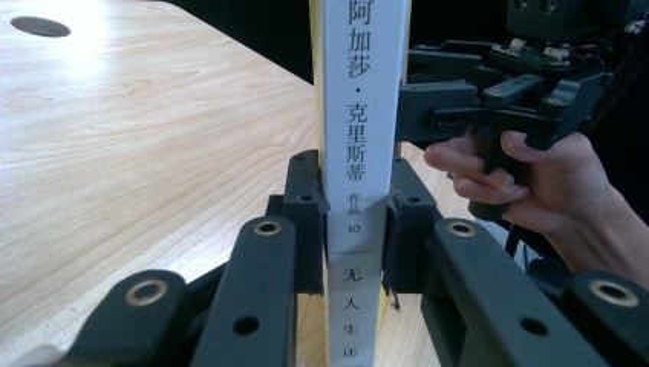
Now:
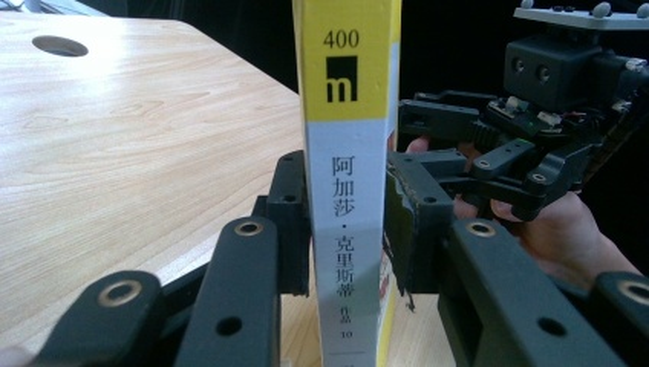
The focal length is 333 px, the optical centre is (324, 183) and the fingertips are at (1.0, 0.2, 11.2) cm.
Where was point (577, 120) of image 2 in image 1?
[585, 54]
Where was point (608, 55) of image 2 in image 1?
out of view
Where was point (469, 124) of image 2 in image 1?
[471, 69]
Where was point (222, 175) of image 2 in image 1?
[217, 150]
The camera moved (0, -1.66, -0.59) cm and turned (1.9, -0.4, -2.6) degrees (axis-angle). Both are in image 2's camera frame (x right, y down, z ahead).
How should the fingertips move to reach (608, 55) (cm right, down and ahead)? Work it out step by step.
In image 1: out of view, so can't triangulate
Depth by eye ~ 16.3 cm
Right of the camera = (x - centre x) * depth / focal length = (608 - 324) * 16.3 / 333 = 13.9 cm
Down from the camera = (y - centre y) * depth / focal length = (55 - 183) * 16.3 / 333 = -6.3 cm
From the fingertips = (right, down, depth) - fingertips = (13.9, -6.3, 16.3) - (1.0, 0.2, 11.2) = (12.9, -6.5, 5.1) cm
Between the fingers? no
